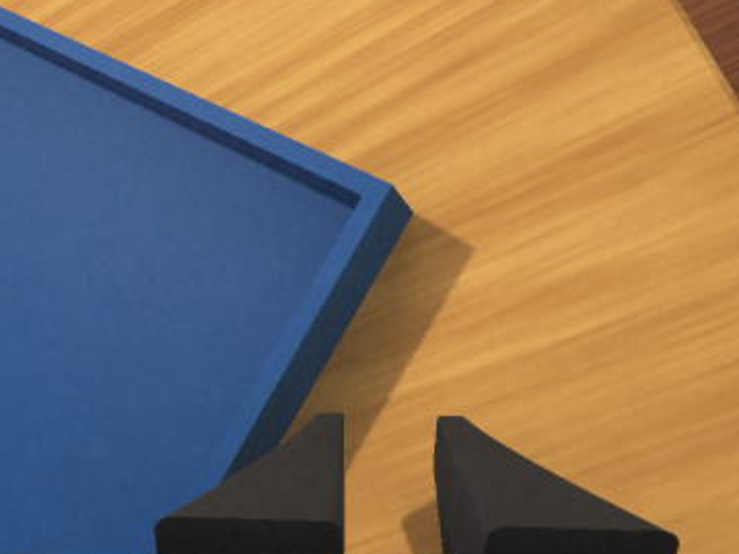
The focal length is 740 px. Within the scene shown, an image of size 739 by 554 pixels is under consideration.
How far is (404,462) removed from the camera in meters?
0.149

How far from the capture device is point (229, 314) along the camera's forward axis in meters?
0.168

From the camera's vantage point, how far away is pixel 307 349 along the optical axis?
149mm

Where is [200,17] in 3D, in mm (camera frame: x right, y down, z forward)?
(-45, -69, 199)

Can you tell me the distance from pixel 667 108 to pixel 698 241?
0.093 ft

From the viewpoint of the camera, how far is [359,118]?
0.174 meters

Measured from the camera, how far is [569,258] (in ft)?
0.491

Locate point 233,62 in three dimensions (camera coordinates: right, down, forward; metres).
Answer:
(-0.035, -0.055, 0.191)

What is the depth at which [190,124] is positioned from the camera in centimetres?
18.5

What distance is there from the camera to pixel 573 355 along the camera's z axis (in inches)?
5.68

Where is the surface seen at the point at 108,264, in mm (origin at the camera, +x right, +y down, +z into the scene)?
(-66, -3, 183)

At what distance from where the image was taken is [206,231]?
0.176 m

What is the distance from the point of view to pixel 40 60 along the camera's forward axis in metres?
0.211
